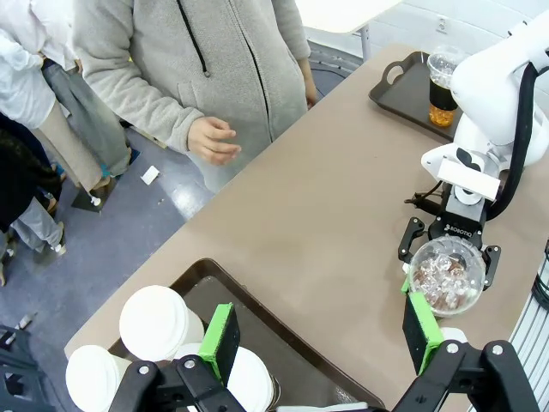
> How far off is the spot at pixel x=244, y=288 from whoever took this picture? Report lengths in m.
approx. 0.474 m
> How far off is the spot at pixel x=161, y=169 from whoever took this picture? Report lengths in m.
approx. 2.038 m
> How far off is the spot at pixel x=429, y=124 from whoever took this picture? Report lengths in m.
approx. 0.580 m
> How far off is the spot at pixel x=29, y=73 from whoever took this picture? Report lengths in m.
approx. 1.114 m
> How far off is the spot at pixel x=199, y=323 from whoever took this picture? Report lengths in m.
approx. 0.375 m
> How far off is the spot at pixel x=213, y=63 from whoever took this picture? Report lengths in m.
approx. 0.545 m
